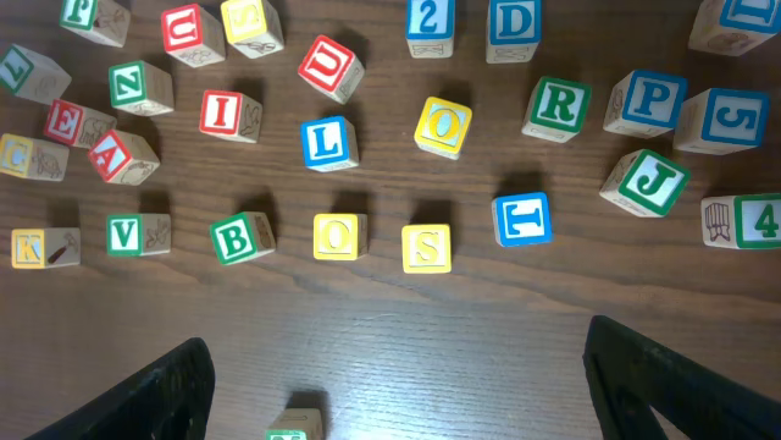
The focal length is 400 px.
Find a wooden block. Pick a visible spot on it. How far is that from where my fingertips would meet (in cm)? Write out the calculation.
Where the fingertips would meet: at (385, 363), depth ≈ 9.5 cm
Wooden block: at (33, 78), depth ≈ 30.8 cm
Forward = object depth − fingertip depth = 30.8 − 9.5 = 21.3 cm
Right of the fingertips ≈ -27.7 cm
Down from the fingertips ≈ -14.4 cm
Distance = √(forward² + right² + down²) = √(21.3² + (-27.7)² + (-14.4)²) = 37.8 cm
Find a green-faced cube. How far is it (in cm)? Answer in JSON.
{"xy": [643, 187], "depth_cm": 22.8}
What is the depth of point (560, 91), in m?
0.236
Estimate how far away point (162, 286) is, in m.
0.316
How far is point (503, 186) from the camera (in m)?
0.270
